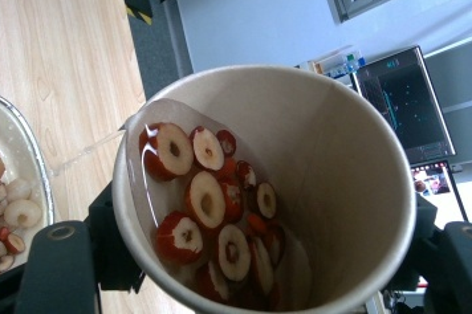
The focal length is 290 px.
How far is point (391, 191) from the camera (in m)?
0.074
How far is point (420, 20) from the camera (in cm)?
120.8
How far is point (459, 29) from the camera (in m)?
1.421
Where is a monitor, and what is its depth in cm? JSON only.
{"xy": [409, 104], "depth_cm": 150.9}
